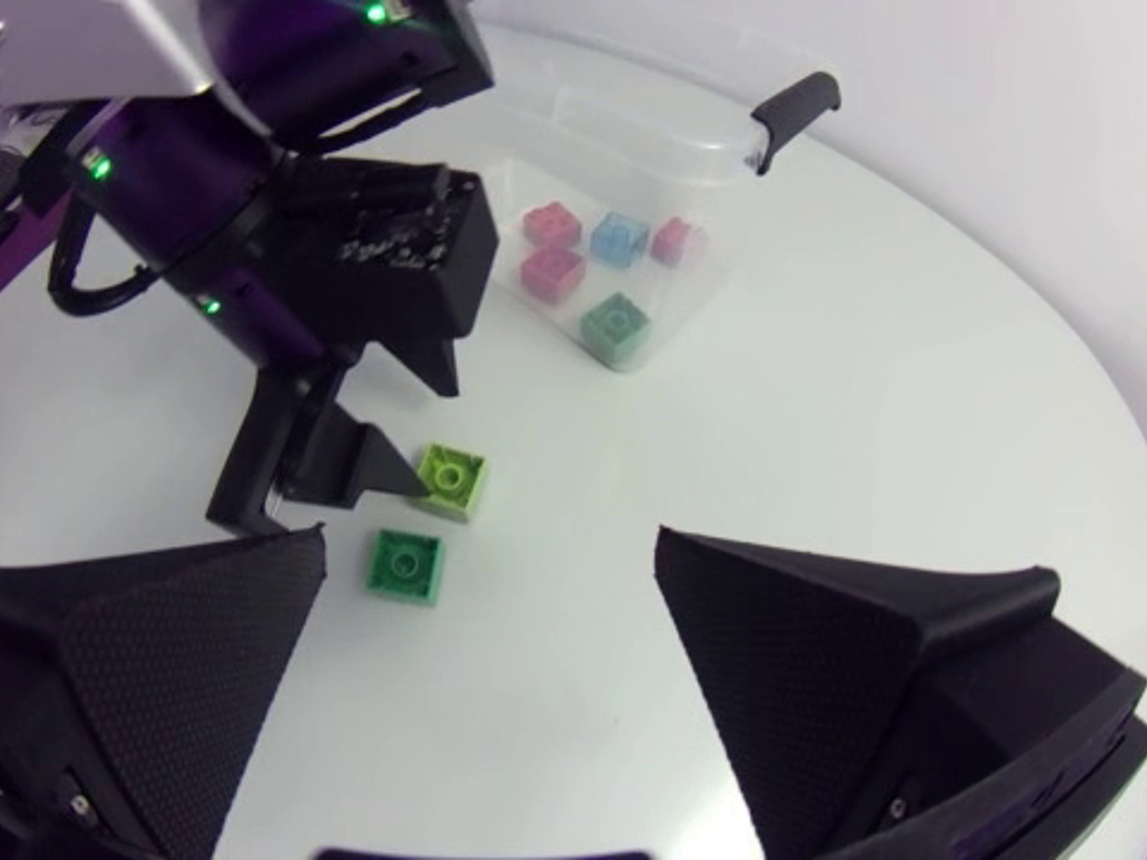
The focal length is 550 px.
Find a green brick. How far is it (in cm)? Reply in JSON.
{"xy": [409, 553], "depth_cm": 25.3}
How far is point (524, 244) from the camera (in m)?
0.31
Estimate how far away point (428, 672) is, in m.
0.24
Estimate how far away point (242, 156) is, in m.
0.13
